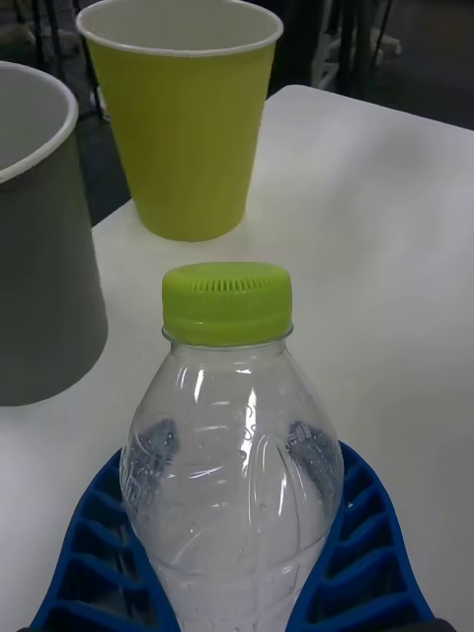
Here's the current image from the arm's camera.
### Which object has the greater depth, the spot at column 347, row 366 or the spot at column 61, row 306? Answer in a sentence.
The spot at column 347, row 366 is the farther one.

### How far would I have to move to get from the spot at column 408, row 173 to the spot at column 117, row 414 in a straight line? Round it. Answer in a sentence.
The distance is about 62 cm.

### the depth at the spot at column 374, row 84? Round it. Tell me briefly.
About 313 cm.

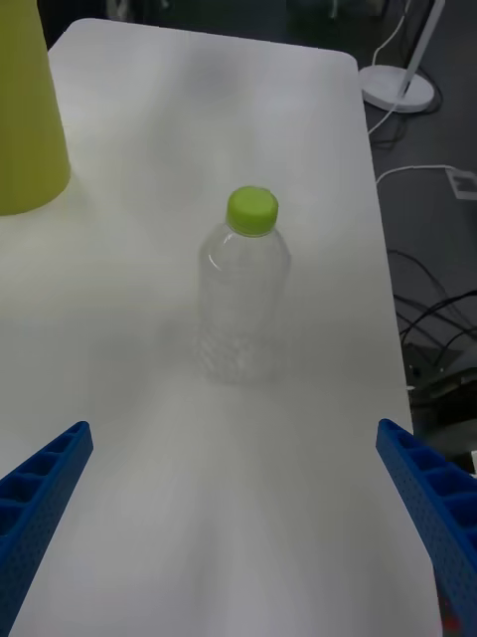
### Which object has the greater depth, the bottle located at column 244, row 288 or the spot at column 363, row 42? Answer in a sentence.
The spot at column 363, row 42 is the farther one.

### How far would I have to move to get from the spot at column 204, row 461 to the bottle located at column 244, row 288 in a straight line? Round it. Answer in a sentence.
The distance is about 17 cm.

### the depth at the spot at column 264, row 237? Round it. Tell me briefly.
About 24 cm.

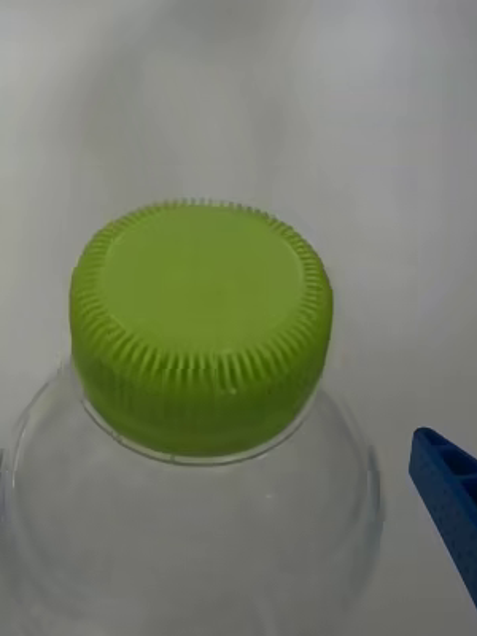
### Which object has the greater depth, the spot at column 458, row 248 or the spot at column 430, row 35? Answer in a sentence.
The spot at column 430, row 35 is the farther one.

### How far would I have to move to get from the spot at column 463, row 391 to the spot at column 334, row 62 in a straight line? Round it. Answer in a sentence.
The distance is about 35 cm.

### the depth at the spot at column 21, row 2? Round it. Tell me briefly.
About 60 cm.

